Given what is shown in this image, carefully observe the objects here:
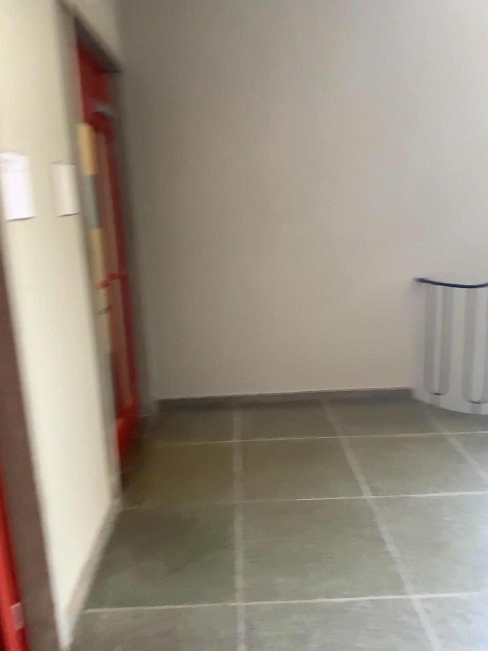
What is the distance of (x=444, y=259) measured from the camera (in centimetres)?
400

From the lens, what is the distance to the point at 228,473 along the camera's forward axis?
3115 mm

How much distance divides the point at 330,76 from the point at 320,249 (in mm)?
1180

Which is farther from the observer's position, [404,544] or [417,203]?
[417,203]

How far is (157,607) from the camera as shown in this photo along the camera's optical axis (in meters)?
2.10

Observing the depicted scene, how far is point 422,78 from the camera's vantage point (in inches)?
147

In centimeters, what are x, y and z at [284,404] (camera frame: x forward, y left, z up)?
(415, -30, -62)

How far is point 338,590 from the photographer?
2154 millimetres

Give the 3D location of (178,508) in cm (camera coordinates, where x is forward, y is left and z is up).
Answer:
(277, 34, -95)

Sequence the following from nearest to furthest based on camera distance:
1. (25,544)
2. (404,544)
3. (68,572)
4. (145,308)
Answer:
(25,544)
(68,572)
(404,544)
(145,308)

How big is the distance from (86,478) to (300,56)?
3010 mm

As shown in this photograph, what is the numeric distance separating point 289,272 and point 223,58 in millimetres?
1530

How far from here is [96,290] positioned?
9.38 feet

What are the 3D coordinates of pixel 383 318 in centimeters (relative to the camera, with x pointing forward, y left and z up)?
(410, -105, 4)

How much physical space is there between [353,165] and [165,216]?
139 centimetres

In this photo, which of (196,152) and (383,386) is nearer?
(196,152)

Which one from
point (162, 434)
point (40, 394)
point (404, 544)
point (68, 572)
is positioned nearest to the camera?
point (40, 394)

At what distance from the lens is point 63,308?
2.24 meters

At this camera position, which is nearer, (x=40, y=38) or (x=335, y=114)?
(x=40, y=38)

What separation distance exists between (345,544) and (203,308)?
82.6 inches

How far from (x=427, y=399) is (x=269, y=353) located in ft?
4.13

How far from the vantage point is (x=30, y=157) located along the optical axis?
6.37ft

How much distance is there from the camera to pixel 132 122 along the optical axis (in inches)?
146
